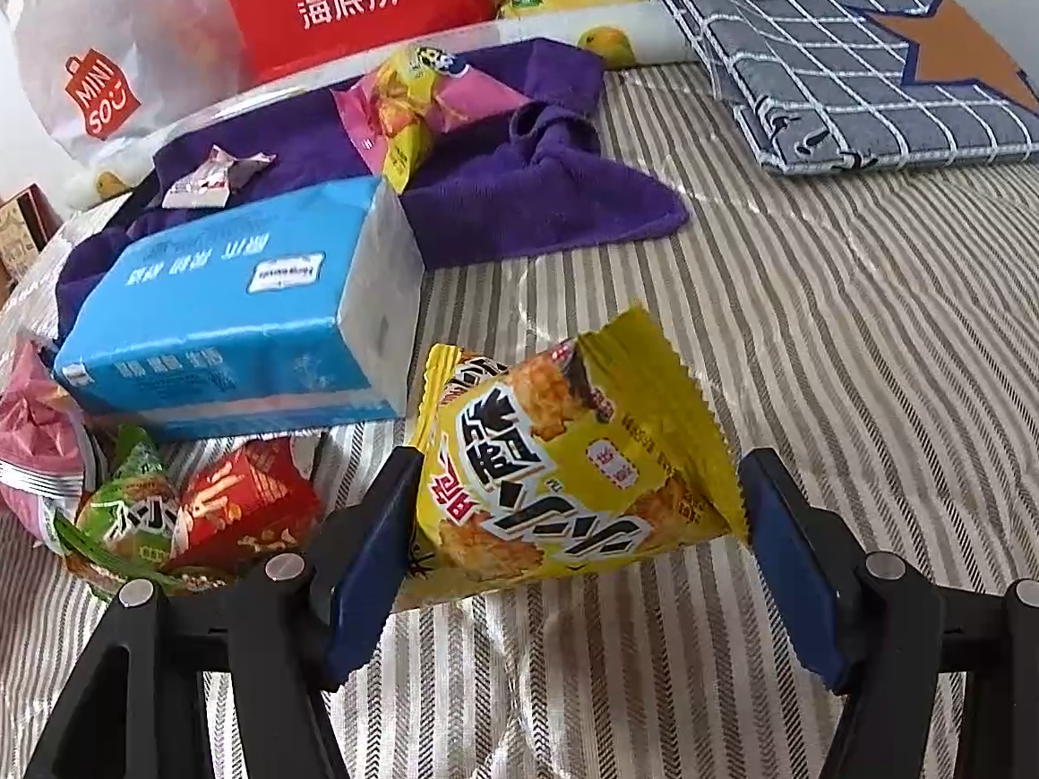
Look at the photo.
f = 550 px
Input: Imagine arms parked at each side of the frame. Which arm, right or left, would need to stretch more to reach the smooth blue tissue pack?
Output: right
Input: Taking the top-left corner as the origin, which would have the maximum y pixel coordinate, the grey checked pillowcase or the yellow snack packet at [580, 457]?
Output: the yellow snack packet
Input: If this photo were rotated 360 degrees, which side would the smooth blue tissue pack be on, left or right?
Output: left
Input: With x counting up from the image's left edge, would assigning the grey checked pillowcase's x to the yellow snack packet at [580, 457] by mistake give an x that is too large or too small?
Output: too large
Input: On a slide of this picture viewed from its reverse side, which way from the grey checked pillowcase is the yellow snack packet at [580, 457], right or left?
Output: right
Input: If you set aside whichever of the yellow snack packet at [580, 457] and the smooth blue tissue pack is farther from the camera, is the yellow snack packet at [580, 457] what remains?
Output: yes
